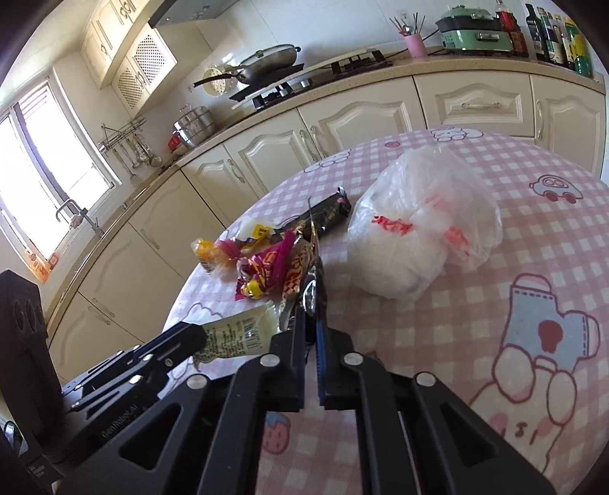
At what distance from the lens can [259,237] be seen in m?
0.258

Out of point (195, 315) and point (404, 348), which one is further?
point (195, 315)

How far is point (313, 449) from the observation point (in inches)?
3.97

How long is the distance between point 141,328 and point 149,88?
1.486 metres

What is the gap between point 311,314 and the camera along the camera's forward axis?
0.116 m

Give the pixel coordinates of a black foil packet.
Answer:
(313, 244)

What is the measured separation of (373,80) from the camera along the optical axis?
0.535m

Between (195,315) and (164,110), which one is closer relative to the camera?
(195,315)

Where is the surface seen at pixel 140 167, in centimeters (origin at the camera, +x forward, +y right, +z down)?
(135.5, -125.8, -65.9)

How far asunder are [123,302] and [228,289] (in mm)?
1028

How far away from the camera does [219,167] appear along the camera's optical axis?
3.420ft

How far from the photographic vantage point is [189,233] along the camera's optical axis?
1.215 meters

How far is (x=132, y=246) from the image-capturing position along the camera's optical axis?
91.3 centimetres

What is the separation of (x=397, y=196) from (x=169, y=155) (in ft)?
6.485

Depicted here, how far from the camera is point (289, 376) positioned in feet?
0.244

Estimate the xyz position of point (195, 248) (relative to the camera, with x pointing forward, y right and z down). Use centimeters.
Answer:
(23.3, -12.0, -0.6)

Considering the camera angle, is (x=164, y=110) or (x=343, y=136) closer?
(x=343, y=136)

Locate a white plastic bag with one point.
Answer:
[423,229]

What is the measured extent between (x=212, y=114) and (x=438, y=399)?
1852 millimetres
